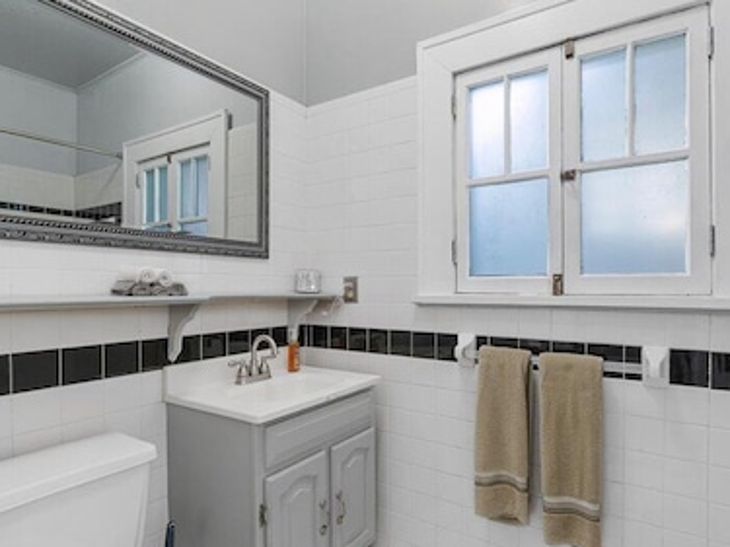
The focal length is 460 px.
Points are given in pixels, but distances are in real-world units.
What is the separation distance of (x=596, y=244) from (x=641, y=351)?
37 cm

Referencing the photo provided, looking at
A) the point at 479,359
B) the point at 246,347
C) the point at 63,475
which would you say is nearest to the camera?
the point at 63,475

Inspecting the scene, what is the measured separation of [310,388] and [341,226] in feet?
2.45

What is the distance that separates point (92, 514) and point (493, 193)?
1.58 metres

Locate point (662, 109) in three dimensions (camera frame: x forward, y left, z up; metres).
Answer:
(1.39, -0.94, 0.51)

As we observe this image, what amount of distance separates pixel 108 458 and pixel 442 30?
185 centimetres

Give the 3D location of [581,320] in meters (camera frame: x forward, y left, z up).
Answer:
(1.48, -0.73, -0.16)

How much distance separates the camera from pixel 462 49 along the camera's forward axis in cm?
175

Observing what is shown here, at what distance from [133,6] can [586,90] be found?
61.2 inches

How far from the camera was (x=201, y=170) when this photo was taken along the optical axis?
179 centimetres

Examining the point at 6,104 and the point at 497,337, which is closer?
the point at 6,104

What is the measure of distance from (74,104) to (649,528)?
7.18 feet

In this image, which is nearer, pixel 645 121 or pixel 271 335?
pixel 645 121

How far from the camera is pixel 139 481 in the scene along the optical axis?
1290 mm

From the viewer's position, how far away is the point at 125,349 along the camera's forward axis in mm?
1555

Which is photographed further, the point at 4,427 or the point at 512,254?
the point at 512,254

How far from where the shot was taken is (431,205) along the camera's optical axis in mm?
1809

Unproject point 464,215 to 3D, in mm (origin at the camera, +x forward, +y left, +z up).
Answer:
(1757, -393, 221)

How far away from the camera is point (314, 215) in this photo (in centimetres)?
221

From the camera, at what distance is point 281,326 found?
2.14 metres

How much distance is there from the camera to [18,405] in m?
1.32

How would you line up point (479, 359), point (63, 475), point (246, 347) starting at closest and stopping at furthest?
point (63, 475), point (479, 359), point (246, 347)

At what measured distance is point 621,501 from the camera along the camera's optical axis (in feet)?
4.58
